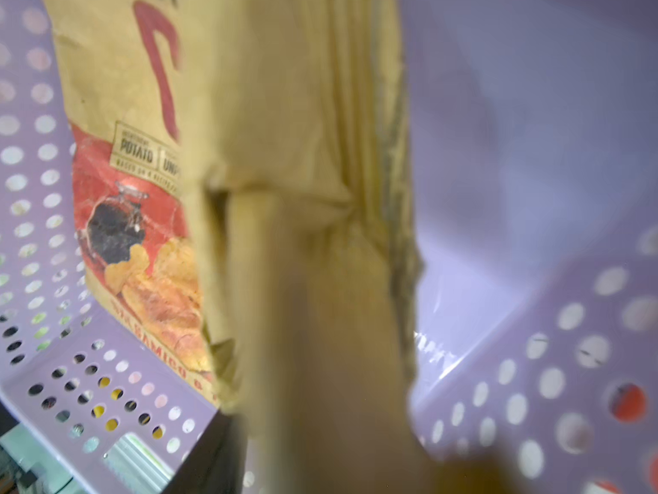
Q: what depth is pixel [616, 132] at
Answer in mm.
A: approx. 95mm
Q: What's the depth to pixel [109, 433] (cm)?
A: approx. 18.4cm
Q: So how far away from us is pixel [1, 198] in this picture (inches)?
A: approx. 5.6in
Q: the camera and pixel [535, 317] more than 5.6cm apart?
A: yep
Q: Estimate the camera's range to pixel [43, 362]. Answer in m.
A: approx. 0.201m
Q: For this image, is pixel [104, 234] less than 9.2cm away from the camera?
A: nope
